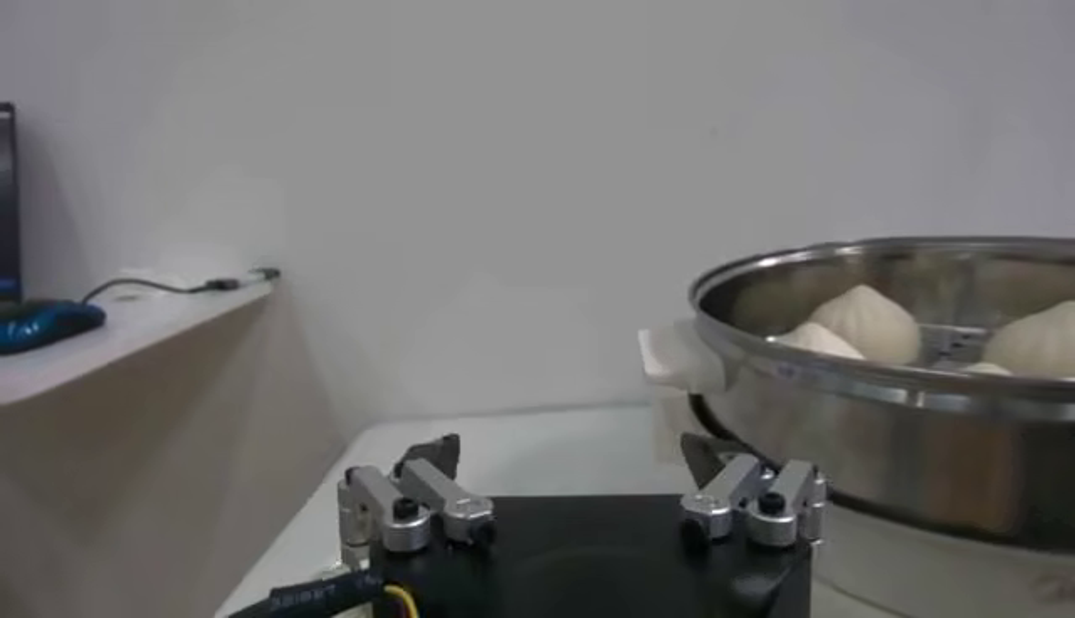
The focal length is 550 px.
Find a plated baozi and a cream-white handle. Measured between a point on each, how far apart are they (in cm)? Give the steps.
Plated baozi: at (823, 335), depth: about 34.8 cm
Cream-white handle: at (681, 363), depth: about 32.1 cm
Offset in the image plane: about 9.9 cm
Depth offset = 34.8 - 32.1 = 2.7 cm
Distance = sqrt(offset in the image plane^2 + depth offset^2) = sqrt(9.9^2 + 2.7^2) = 10.3 cm
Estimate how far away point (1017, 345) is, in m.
0.332
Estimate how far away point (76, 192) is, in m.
0.713
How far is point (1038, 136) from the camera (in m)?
0.574
